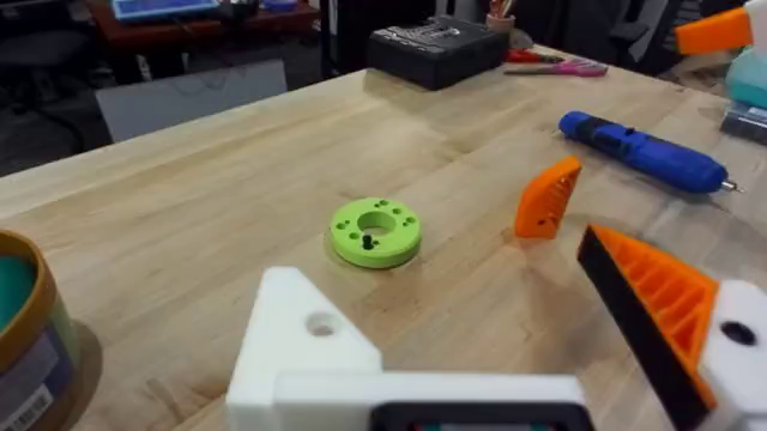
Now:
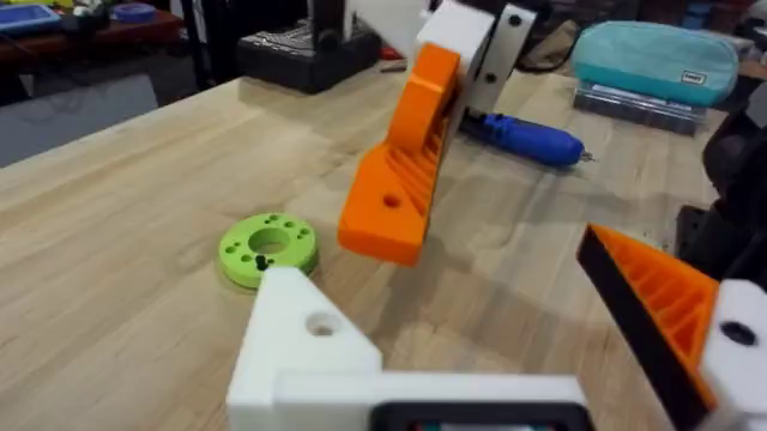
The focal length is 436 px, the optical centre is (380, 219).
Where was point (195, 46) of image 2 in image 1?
[325, 37]
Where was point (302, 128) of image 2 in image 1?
[419, 122]
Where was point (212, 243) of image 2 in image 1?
[326, 218]
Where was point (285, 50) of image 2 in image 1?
[413, 46]
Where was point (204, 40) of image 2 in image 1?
[334, 32]
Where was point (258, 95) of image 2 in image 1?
[382, 86]
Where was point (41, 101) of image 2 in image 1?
[193, 76]
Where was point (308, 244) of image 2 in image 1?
[412, 232]
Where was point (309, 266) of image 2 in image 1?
[411, 253]
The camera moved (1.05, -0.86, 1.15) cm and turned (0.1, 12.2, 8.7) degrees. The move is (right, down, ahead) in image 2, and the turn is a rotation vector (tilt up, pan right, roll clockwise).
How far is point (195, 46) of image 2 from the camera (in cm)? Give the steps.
In image 1: (325, 37)
Lens distortion: small
Corrected for the turn = (325, 37) rotated by (-0.1, -12.2, -8.7) degrees = (198, 46)
Shift in x = 198 − 195 = 3 px, too small to triangulate
Depth ≈ 258.8 cm
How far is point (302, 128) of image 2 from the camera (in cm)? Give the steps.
In image 1: (419, 122)
Lens distortion: small
Corrected for the turn = (419, 122) rotated by (-0.1, -12.2, -8.7) degrees = (311, 124)
Shift in x = 311 − 302 = 9 px, too small to triangulate
Depth ≈ 63.4 cm
